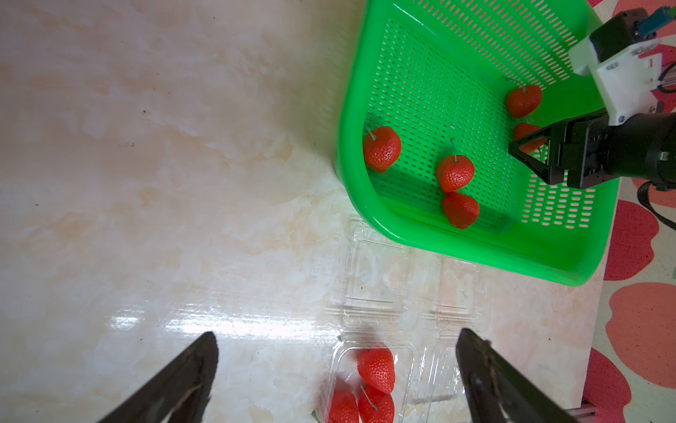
<question>What is the distance between the camera and pixel x=414, y=177?</question>
<answer>27.9 cm.</answer>
<question>Camera-to-pixel x=131, y=22 range?</question>
<answer>17.2 cm.</answer>
<question>Let me know whether pixel x=206, y=366 is farther from the camera than 18 cm. Answer yes or no.</question>
<answer>No.</answer>
<question>What distance is there between pixel x=332, y=398 and pixel x=131, y=22?</question>
<answer>35.7 cm.</answer>
<question>Please determine how far apart pixel x=114, y=351 and pixel x=213, y=145 are.</question>
<answer>16.4 cm.</answer>
<question>Quick one: depth of pixel x=114, y=351?</question>
<answer>17.8 cm.</answer>
<question>Looking at this photo, what's the depth of pixel x=332, y=398?</question>
<answer>25.1 cm.</answer>
<question>Estimate depth: pixel x=213, y=145.</question>
<answer>19.7 cm.</answer>
